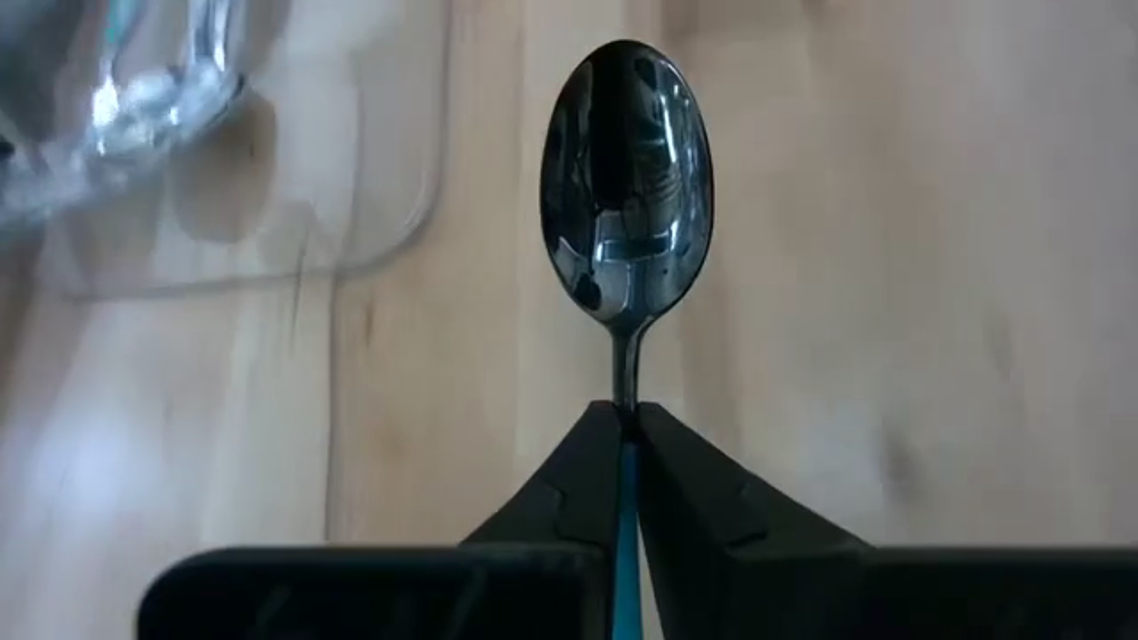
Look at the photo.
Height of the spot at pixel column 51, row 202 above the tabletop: 0.9 inches
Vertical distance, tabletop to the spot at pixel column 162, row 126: 0.8 inches
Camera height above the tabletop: 5.8 inches
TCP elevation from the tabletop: 1.4 inches
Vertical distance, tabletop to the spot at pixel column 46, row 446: 0.0 inches
